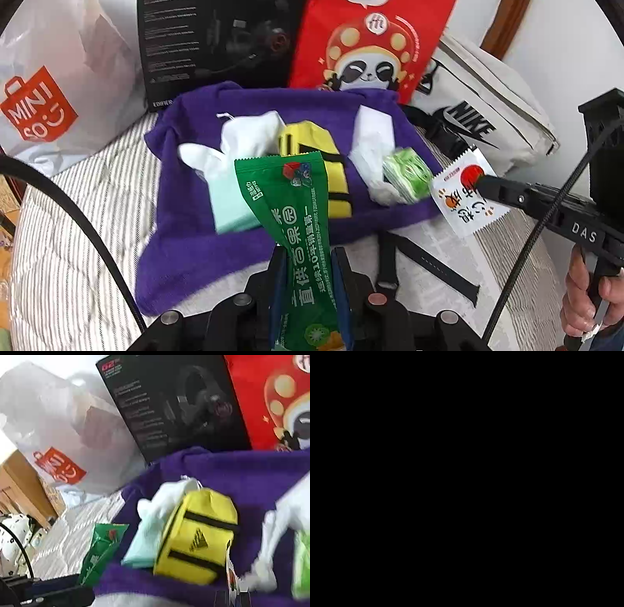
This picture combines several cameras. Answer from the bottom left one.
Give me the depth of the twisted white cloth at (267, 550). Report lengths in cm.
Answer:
21.8 centimeters
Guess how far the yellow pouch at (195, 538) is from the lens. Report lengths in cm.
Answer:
27.0 centimeters
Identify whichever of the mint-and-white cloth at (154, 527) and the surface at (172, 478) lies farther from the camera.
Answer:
the surface at (172, 478)
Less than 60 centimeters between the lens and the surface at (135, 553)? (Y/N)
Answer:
Y
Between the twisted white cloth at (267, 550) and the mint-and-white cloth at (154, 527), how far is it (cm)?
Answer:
13.8 centimeters
